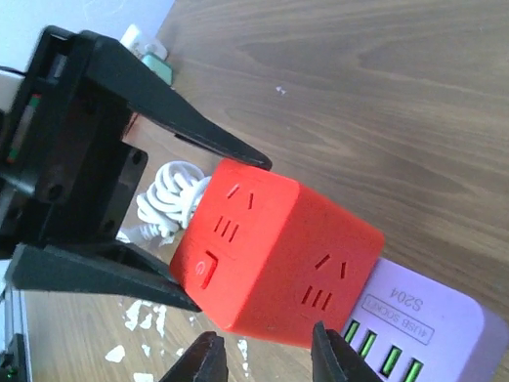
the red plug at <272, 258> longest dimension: 7.9cm
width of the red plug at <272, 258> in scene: 5.6cm
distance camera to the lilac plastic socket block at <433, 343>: 14.0cm
